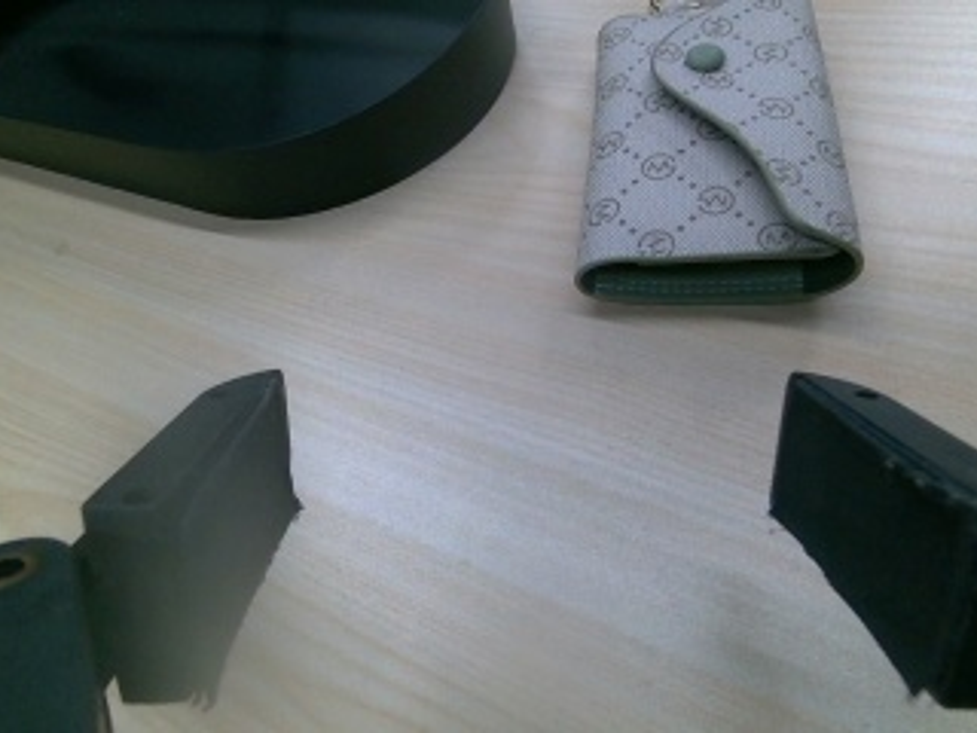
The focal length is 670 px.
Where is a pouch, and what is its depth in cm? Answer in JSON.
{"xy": [719, 145], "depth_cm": 16.7}
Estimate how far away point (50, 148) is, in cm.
24.6
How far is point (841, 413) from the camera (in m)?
0.082
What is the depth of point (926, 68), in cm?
19.6
